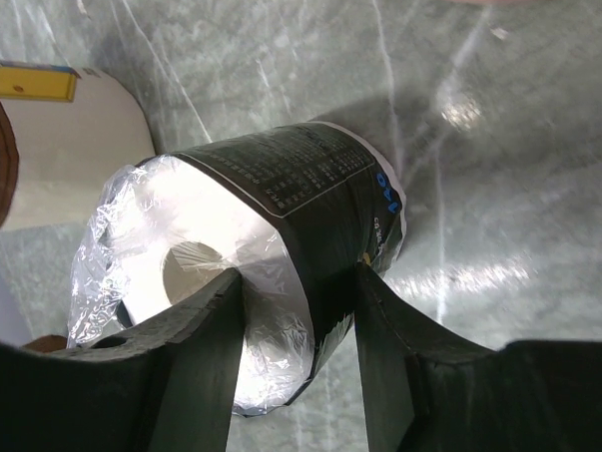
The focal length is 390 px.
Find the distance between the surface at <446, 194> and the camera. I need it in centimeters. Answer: Roughly 19 centimeters from the viewpoint.
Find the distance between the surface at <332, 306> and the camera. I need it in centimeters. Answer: Roughly 13 centimeters from the viewpoint.
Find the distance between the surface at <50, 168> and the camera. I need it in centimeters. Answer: Roughly 24 centimeters from the viewpoint.
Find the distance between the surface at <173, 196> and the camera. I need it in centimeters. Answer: Roughly 13 centimeters from the viewpoint.
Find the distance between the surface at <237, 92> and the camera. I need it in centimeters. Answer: Roughly 24 centimeters from the viewpoint.
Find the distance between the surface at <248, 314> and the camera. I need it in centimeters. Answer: Roughly 13 centimeters from the viewpoint.
